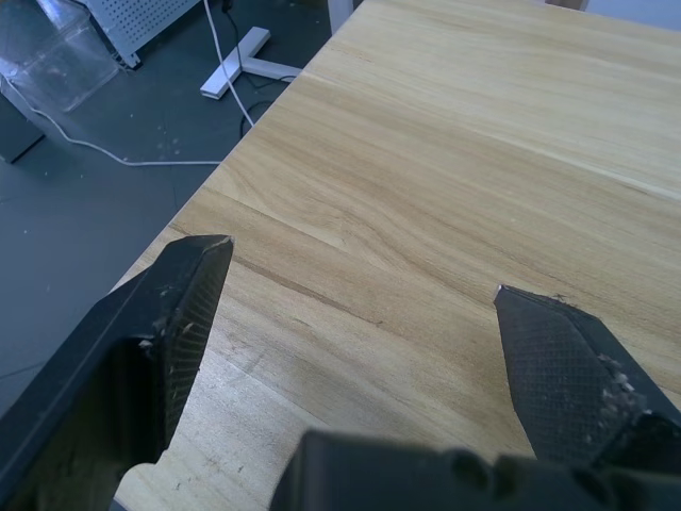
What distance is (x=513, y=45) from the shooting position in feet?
0.645

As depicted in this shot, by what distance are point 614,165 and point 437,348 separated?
0.097m

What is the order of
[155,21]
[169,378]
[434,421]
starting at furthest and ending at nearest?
1. [155,21]
2. [434,421]
3. [169,378]

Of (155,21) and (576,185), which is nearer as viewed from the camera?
(576,185)

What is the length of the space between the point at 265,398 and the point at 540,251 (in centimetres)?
10.8

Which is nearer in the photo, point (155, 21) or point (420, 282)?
point (420, 282)

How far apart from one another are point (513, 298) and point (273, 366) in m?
0.085

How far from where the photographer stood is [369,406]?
0.134m

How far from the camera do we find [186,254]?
3.12 inches

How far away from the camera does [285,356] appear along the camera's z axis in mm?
150

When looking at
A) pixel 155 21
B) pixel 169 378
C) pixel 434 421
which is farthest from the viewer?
pixel 155 21

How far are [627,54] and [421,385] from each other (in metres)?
0.166

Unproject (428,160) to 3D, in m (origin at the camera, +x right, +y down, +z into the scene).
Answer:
(0.037, -0.040, 0.177)

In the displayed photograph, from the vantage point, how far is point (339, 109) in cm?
20.7

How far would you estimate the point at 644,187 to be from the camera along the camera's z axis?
147 millimetres

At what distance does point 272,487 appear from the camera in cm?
13.1

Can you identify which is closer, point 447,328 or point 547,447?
point 547,447

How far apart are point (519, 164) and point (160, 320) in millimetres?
149

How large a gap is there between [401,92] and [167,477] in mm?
188

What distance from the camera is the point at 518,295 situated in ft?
0.334

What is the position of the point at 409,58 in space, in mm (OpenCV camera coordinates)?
(35, -100, 212)

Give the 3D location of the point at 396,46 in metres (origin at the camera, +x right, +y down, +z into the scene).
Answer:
(0.030, -0.109, 0.219)

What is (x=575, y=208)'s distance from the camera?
0.494 ft
